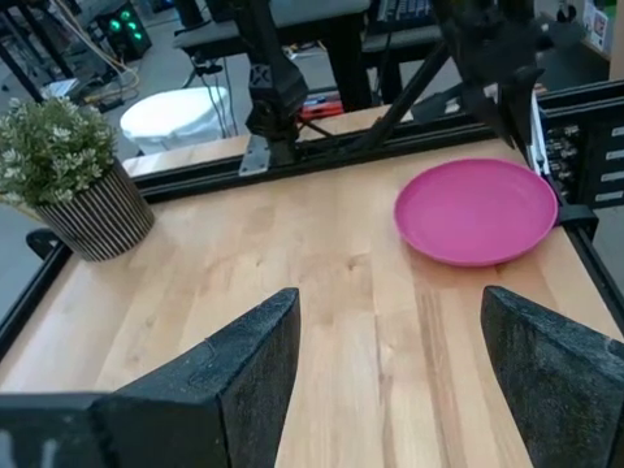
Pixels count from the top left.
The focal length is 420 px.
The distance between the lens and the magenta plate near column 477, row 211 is 54 cm.
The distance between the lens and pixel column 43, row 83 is 444 cm.
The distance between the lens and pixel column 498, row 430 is 34 cm.
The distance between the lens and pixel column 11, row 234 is 274 cm.
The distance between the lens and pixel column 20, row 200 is 61 cm.
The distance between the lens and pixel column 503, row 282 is 45 cm.
